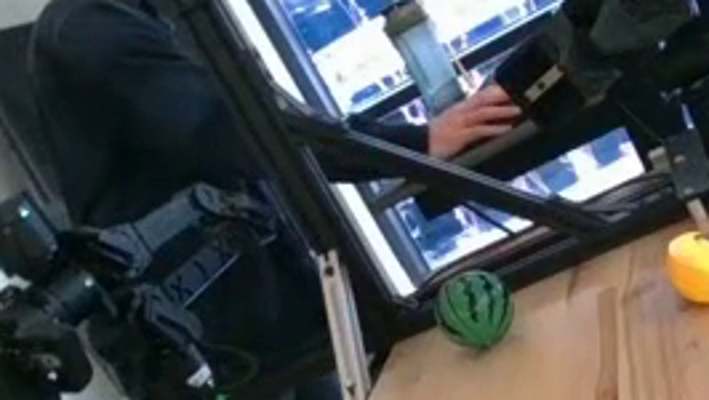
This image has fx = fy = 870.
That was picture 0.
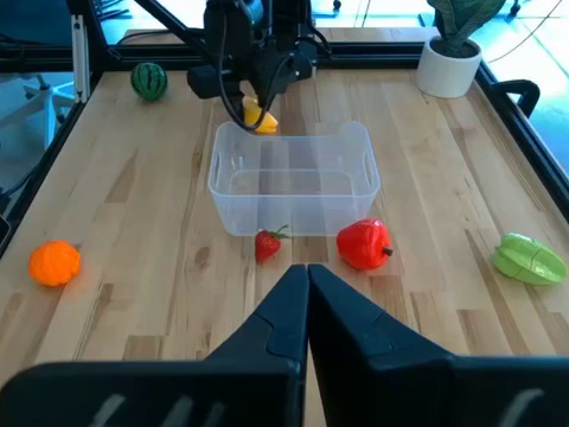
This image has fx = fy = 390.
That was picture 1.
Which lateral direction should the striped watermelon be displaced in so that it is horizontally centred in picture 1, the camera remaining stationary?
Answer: Right
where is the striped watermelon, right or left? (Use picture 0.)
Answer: Right
